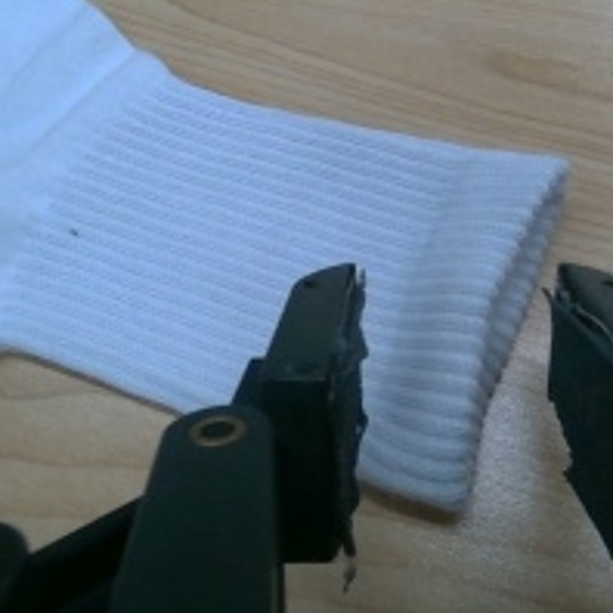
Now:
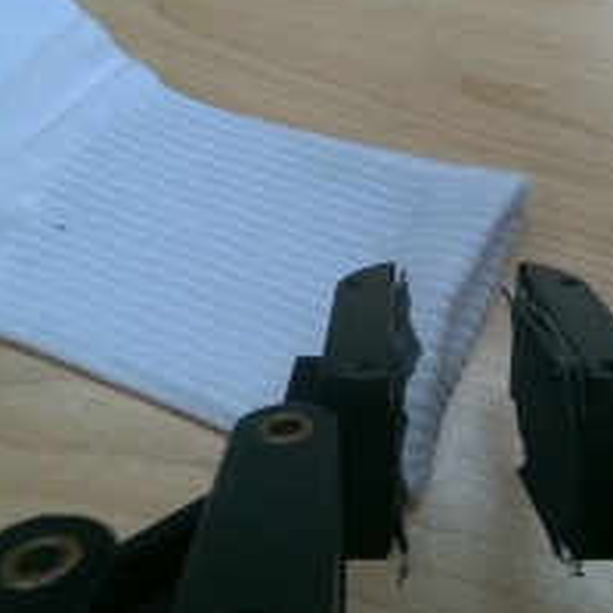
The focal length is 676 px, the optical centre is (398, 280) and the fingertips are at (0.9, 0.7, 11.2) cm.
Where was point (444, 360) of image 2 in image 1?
[484, 362]
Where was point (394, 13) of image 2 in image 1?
out of view
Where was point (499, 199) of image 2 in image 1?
[537, 185]
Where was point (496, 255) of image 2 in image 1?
[536, 245]
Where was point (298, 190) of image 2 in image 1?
[320, 182]
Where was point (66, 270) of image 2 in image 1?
[81, 278]
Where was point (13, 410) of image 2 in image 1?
[35, 426]
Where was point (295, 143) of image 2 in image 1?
[314, 132]
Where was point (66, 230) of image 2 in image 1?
[79, 235]
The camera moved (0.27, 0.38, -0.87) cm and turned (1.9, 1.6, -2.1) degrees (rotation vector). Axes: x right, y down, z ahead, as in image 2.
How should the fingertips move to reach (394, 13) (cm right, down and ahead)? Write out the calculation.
Same point in image 1: out of view, so can't triangulate
Estimated depth ≈ 18.1 cm
Right of the camera = (x - centre x) · depth / focal length = (394 - 398) · 18.1 / 676 = -0.1 cm
Down from the camera = (y - centre y) · depth / focal length = (13 - 280) · 18.1 / 676 = -7.1 cm
Offset = (right, down, depth) - fingertips = (-0.1, -7.1, 18.1) - (0.9, 0.7, 11.2) = (-1.0, -7.8, 6.9) cm
If I closed now, would that point be between the fingertips? no
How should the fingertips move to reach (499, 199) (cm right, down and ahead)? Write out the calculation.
Same point in image 1: (537, 185)
Lens distortion: small
Corrected for the turn = (537, 185) rotated by (-1.9, -1.6, 2.1) degrees = (520, 213)
Disparity in x = 520 - 499 = 21 px
Pixels from centre = 520 - 398 = 122 px
Depth = (focal length · move right - pixels from centre · move ahead) / disparity = (676 · 0.27 - 122 · (-0.87)) / 21 = (182.52 - (-106.14)) / 21 = 288.66 / 21 = 13.7 cm
Right of the camera = (x - centre x) · depth / focal length = (499 - 398) · 13.7 / 676 = 2.0 cm
Down from the camera = (y - centre y) · depth / focal length = (199 - 280) · 13.7 / 676 = -1.6 cm
Offset = (right, down, depth) - fingertips = (2.0, -1.6, 13.7) - (0.9, 0.7, 11.2) = (1.1, -2.3, 2.5) cm
If I closed now, would that point be between the fingertips? no
